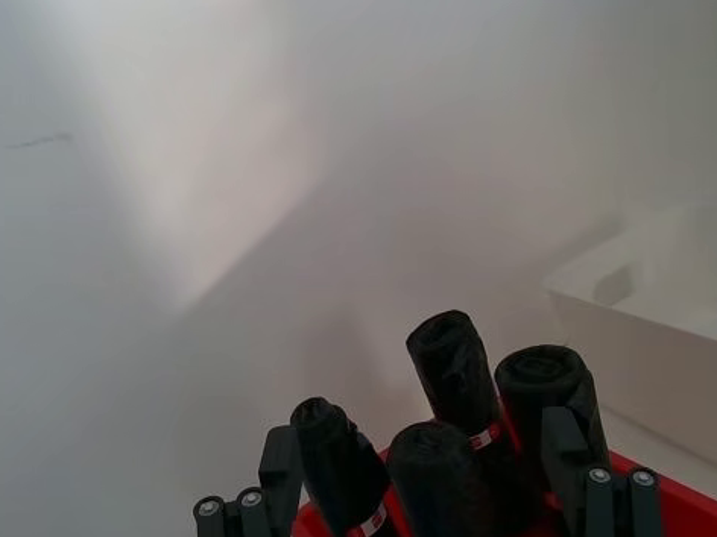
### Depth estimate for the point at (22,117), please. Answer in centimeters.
about 41 centimeters

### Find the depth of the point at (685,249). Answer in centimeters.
about 55 centimeters

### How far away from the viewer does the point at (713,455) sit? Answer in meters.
about 0.40 meters

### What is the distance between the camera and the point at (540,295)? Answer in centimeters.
about 60 centimeters

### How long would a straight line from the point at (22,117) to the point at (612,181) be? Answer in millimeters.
about 534 millimeters

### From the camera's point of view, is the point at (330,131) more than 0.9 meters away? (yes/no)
no

